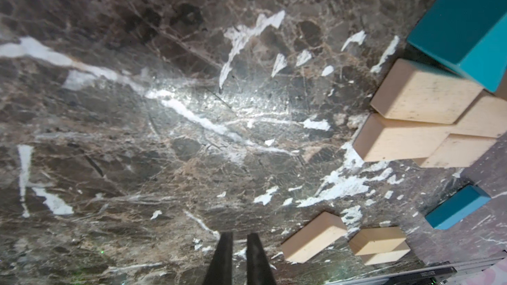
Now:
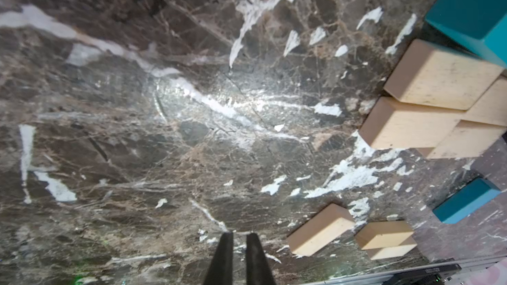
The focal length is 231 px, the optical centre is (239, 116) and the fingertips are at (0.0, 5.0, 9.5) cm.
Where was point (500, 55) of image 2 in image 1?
[476, 77]
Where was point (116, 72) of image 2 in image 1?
[110, 96]
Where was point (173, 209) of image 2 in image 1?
[168, 220]
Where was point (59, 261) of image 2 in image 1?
[57, 271]
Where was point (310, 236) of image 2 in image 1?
[304, 244]
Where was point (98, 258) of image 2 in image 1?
[95, 267]
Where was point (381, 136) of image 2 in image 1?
[373, 150]
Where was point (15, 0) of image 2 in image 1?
[14, 33]
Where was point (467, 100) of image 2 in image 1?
[451, 115]
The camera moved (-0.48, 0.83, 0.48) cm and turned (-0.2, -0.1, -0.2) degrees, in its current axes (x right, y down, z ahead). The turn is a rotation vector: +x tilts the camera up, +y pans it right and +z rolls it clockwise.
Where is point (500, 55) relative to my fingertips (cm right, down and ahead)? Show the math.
Same point in image 1: (476, 77)
Lens distortion: small
Without the rotation = (476, 77) rotated by (0.2, 0.1, 0.2) degrees = (477, 77)
Shift in x = 477 - 500 = -23 px
Pixels from centre = 477 - 239 = 238 px
Depth = (focal length * move right - pixels from centre * move ahead) / shift = (231 * (-0.48) - 238 * 0.48) / (-23) = (-110.88 - 114.24) / (-23) = -225.12 / (-23) = 9.8 cm
Right of the camera: about 11.1 cm
Down from the camera: about -2.4 cm
From the fingertips = (right, down, depth) - fingertips = (11.1, -2.4, 9.8) - (0.0, 5.0, 9.5) = (11.1, -7.4, 0.3) cm
Would closing now pinch that exact spot? no
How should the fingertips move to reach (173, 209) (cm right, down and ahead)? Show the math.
Same point in image 1: (168, 220)
Lens distortion: small, but non-square pixels can throw off triangulation
Depth by eye: about 16.3 cm
Right of the camera: about -4.6 cm
Down from the camera: about 6.2 cm
From the fingertips = (right, down, depth) - fingertips = (-4.6, 6.2, 16.3) - (0.0, 5.0, 9.5) = (-4.6, 1.2, 6.8) cm
Would closing now pinch that exact spot? no
